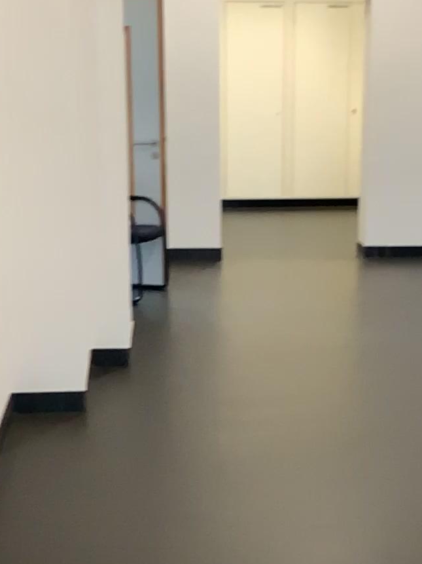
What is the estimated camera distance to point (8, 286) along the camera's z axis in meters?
4.36

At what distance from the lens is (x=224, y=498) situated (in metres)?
3.64

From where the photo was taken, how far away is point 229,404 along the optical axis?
467cm

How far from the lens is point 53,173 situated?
174 inches

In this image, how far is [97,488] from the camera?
12.3 ft
